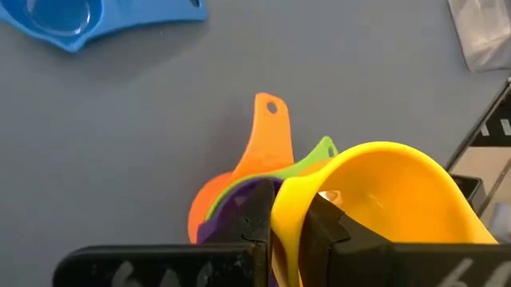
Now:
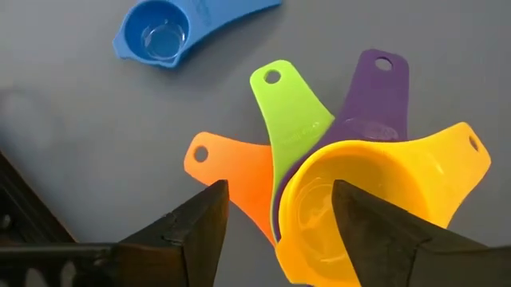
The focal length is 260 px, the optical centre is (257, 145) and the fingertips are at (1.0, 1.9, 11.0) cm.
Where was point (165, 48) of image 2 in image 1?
[60, 21]
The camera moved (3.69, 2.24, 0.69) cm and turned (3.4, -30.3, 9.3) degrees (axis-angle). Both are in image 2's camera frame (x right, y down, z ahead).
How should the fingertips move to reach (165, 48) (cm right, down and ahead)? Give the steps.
Match in image 1: (60, 21)
Lens distortion: small
With the camera's turn undone = (60, 21) rotated by (-3.4, 30.3, -9.3) degrees = (216, 79)
Parallax in x = 216 - 165 = 51 px
Pixels from centre = 216 - 257 = -41 px
Depth = (focal length × move right - pixels from centre × move ahead) / parallax = (260 × 3.69 - (-41) × 0.69) / 51 = (959.4 - (-28.29)) / 51 = 987.69 / 51 = 19.4 cm
Right of the camera ≈ -6.9 cm
Down from the camera ≈ -7.4 cm
From the fingertips = (right, down, depth) - fingertips = (-6.9, -7.4, 19.4) - (1.0, 1.9, 11.0) = (-7.9, -9.3, 8.4) cm
Between the fingers? no
